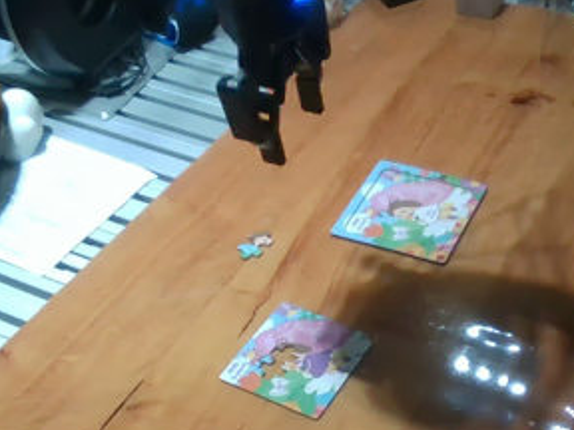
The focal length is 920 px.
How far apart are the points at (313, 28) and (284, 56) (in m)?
0.073
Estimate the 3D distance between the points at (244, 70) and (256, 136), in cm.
5.4
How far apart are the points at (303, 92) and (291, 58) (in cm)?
6.9
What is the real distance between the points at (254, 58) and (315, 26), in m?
0.097
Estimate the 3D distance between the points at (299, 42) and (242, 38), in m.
0.062
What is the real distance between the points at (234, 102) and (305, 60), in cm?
9.0
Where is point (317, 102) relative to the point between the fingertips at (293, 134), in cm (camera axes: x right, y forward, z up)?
2.1, 0.7, 3.1
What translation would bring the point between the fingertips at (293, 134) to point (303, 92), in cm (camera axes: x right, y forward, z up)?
0.9, 0.5, 4.0
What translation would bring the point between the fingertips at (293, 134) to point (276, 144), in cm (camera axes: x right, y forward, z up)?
-1.0, -4.4, -1.8
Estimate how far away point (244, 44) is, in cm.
72.2
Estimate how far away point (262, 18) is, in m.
0.701
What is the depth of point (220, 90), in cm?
72.8
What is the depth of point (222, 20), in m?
0.718
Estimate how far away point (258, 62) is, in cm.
73.3
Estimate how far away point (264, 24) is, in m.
0.705
